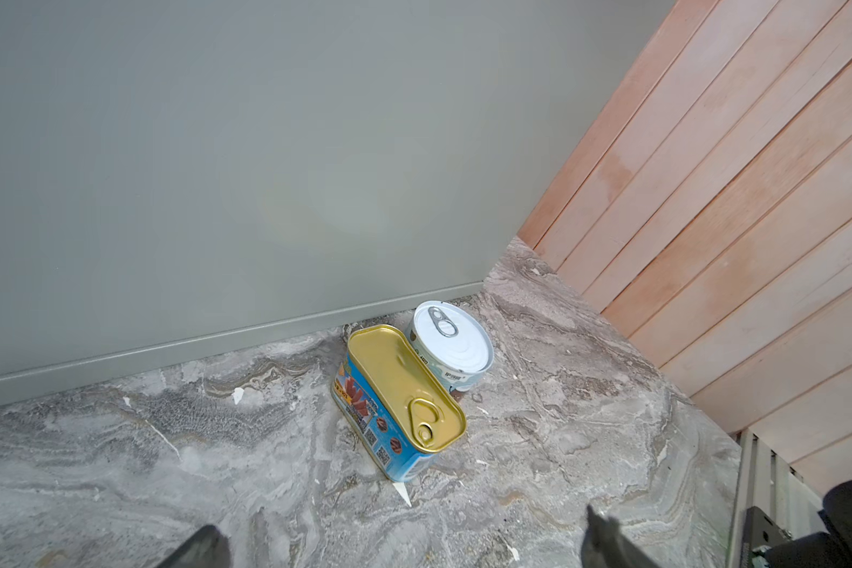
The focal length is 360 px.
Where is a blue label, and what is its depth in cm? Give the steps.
Location: (399, 458)
Edge pixels: (335, 378), (417, 473)
Apparent size = sqrt((417 - 335)^2 + (473 - 378)^2) = 125 px
Physical size ≈ 8.8 cm
Distance from the camera = focal length * physical size / apparent size = 360 * 8.8 / 125 = 25.3 cm
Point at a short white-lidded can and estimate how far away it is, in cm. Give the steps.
Location: (449, 339)
Edge pixels: (420, 305), (481, 378)
Apparent size = sqrt((481 - 420)^2 + (378 - 305)^2) = 95 px
Physical size ≈ 7.7 cm
Distance from the camera = focal length * physical size / apparent size = 360 * 7.7 / 95 = 29.2 cm
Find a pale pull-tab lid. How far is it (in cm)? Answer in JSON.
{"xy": [420, 404], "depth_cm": 25.6}
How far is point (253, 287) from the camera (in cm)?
24.4
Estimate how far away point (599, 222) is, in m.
0.701
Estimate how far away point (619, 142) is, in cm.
66.1
